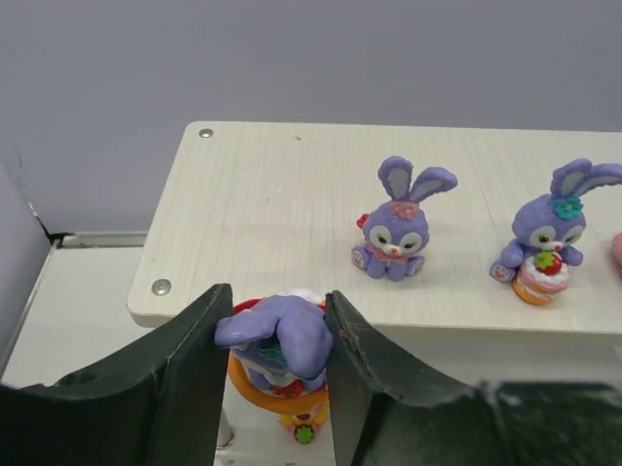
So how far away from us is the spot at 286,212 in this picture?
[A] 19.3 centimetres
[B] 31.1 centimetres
B
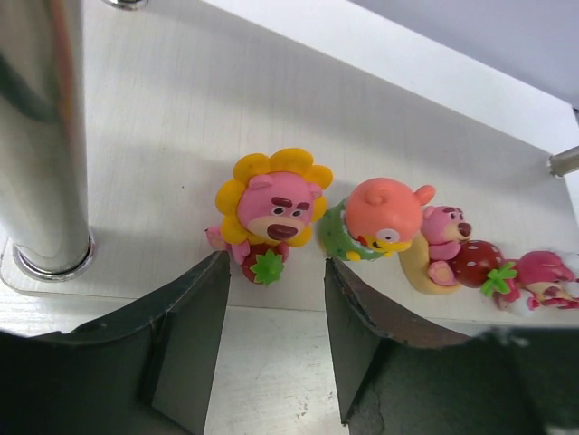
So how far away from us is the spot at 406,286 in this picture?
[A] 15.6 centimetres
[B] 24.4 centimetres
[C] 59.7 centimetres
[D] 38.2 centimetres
B
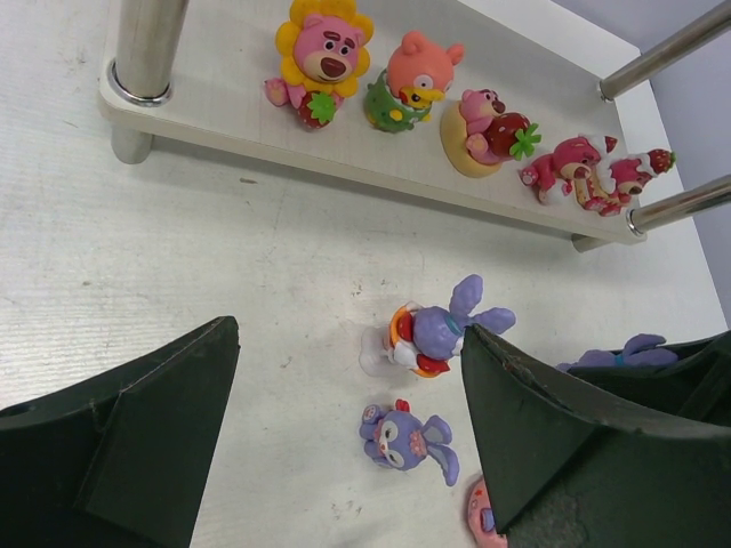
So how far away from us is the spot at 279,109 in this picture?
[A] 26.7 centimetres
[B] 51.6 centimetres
A
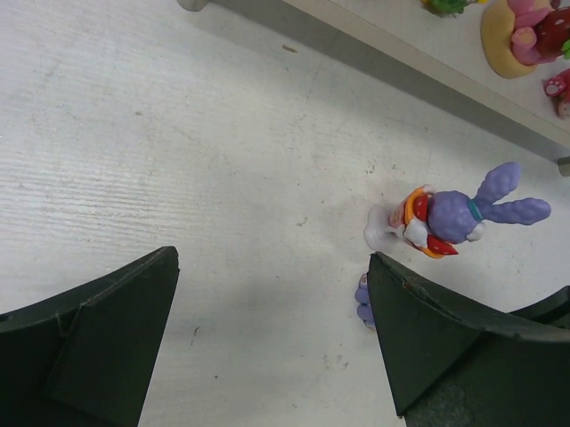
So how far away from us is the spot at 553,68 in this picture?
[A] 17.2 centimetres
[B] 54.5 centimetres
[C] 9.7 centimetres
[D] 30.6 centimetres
D
